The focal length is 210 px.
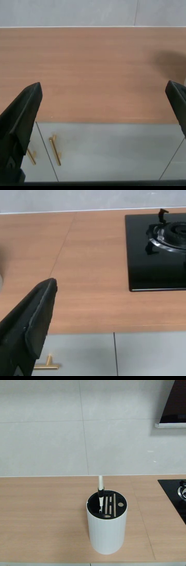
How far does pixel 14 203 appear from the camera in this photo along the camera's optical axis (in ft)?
2.856

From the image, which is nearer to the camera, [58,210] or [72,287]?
[72,287]

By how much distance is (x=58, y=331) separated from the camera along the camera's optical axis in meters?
0.414

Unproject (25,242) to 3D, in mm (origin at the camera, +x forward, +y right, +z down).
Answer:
(660, -197, -121)

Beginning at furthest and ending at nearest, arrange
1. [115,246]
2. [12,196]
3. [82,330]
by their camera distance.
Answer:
[12,196] > [115,246] > [82,330]

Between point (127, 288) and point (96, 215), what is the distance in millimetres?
385

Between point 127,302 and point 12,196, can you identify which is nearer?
point 127,302

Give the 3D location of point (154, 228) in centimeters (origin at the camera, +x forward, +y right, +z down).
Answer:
(61.8, 18.9, -16.6)

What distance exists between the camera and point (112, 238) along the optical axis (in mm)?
618

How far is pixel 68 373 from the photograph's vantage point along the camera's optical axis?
56.5 cm

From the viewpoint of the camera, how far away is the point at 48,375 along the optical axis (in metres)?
0.563

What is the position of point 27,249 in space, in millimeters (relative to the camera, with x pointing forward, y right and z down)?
(627, -182, -94)

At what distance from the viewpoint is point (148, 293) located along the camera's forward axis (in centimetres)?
43.8

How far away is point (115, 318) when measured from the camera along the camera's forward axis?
40.5cm

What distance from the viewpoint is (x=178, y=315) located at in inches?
15.42

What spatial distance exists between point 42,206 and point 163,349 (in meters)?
0.708

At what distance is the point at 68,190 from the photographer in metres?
0.806

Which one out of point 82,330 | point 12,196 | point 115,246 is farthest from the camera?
point 12,196

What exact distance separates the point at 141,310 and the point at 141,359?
149 mm

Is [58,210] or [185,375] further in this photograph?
[58,210]

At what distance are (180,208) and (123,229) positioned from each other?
311 mm

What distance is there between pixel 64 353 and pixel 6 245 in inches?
14.65

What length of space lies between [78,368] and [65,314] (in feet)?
0.650
